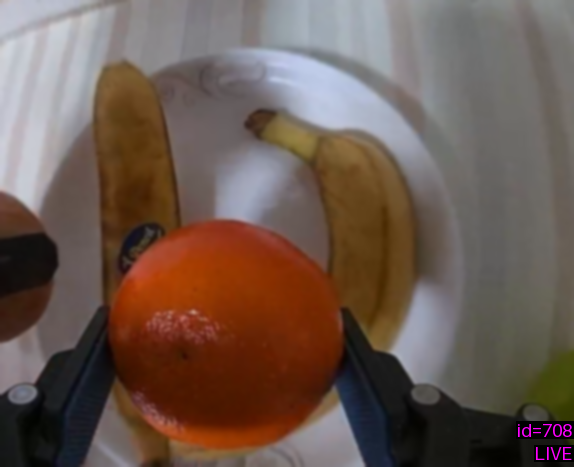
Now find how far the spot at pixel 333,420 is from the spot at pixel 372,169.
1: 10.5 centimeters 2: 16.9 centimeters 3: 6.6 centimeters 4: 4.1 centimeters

1: 10.5 centimeters

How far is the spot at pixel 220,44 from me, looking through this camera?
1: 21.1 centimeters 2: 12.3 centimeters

1: 21.1 centimeters

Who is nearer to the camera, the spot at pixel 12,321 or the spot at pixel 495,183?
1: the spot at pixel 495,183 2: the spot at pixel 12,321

2: the spot at pixel 12,321

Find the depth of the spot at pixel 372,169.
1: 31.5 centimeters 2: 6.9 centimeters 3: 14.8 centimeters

3: 14.8 centimeters

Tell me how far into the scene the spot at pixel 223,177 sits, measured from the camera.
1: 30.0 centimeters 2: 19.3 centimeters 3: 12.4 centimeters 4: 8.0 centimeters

2: 19.3 centimeters

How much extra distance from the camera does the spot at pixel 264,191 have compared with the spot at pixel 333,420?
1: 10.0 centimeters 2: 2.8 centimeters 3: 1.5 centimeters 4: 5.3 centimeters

2: 2.8 centimeters

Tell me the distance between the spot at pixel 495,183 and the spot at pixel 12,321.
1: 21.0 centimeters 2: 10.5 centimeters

1: 21.0 centimeters

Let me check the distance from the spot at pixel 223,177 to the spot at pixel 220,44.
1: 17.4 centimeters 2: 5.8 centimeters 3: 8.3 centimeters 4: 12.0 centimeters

3: 8.3 centimeters

